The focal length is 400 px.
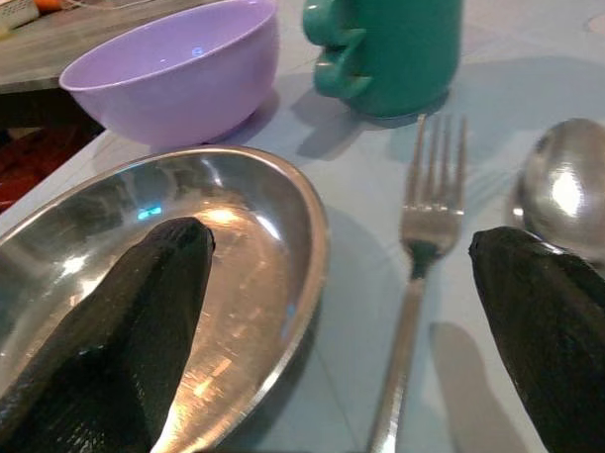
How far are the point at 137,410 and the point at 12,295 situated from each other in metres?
0.147

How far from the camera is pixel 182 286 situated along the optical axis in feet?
0.269

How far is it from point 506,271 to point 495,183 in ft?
0.330

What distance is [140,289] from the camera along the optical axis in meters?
0.068

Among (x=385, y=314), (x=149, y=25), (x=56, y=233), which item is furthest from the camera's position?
(x=149, y=25)

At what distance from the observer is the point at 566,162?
14.1 cm

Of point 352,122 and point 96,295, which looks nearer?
point 96,295

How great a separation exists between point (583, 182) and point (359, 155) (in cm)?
10.2

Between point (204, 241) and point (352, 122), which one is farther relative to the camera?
point (352, 122)

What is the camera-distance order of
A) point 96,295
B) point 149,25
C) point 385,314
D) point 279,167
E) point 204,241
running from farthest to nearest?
point 149,25 → point 279,167 → point 385,314 → point 204,241 → point 96,295

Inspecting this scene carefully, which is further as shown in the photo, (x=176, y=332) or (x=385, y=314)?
(x=385, y=314)

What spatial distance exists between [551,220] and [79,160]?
30.2 cm

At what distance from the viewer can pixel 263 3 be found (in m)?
0.256

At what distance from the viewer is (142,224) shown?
0.198m

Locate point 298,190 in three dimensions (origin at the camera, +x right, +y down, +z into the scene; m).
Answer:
(-0.001, -0.014, 0.150)

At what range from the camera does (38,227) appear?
18.5 centimetres

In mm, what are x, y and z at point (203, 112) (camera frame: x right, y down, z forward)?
(-54, -62, 216)

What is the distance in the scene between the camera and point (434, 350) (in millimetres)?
125

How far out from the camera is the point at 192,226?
93mm

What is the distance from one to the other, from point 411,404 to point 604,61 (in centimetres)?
22.7

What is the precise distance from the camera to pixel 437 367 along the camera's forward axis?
0.121m

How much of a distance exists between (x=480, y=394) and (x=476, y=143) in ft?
0.406

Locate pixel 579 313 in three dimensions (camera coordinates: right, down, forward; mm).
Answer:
(44, 14, 63)
